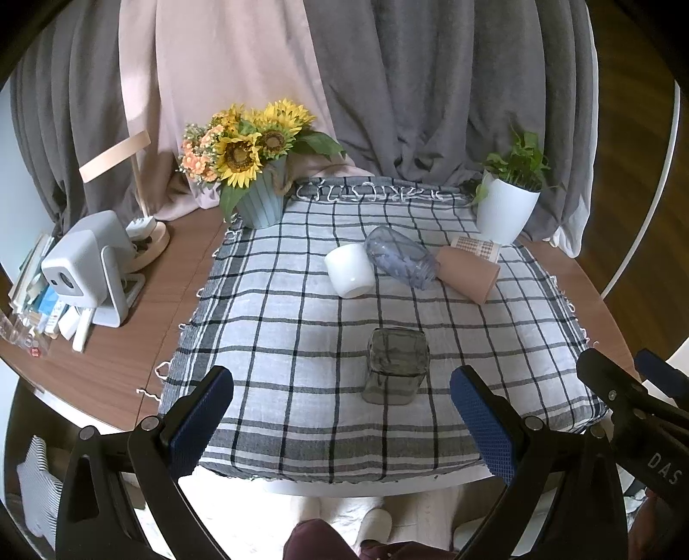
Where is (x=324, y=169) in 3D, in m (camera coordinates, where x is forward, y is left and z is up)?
(0.628, 0.044, 0.317)

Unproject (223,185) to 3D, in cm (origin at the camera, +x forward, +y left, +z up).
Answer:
(43.2, 22.1, 20.0)

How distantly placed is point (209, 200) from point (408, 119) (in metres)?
0.559

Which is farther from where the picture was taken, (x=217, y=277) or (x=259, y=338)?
(x=217, y=277)

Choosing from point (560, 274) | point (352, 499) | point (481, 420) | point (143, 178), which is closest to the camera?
point (481, 420)

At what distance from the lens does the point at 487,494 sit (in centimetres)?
71.7

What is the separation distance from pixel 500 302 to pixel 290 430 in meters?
0.392

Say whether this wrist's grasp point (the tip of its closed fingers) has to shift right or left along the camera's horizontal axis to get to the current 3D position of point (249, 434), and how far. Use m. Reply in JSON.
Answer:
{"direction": "left", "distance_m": 0.110}

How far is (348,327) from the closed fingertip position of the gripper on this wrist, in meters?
0.249

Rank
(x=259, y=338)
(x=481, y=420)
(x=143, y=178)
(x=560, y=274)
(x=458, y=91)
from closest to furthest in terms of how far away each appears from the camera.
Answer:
(x=481, y=420) < (x=259, y=338) < (x=458, y=91) < (x=560, y=274) < (x=143, y=178)

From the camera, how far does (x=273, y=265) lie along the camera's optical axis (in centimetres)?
46.9

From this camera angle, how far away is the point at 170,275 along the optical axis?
46.4 cm

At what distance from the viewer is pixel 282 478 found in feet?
0.853

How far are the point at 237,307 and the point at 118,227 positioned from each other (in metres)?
0.280

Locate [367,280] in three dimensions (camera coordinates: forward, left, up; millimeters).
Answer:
(386, -37, 17)

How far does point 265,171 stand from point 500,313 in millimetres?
493

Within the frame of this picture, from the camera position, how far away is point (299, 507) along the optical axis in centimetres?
70.6

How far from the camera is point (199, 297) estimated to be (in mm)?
421

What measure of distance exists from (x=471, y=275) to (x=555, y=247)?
430 mm

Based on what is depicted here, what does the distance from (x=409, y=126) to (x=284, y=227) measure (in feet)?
1.226

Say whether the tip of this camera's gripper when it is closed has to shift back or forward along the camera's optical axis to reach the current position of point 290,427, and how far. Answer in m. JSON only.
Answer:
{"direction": "forward", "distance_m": 0.148}

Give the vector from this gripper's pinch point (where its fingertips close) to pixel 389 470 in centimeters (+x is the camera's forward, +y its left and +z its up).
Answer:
(11.4, -5.3, -16.3)

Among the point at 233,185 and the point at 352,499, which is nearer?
the point at 233,185

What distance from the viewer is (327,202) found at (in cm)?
62.9

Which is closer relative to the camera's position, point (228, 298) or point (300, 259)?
point (228, 298)

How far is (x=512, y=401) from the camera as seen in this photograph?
28.6cm

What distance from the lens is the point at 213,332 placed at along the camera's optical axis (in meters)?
0.369
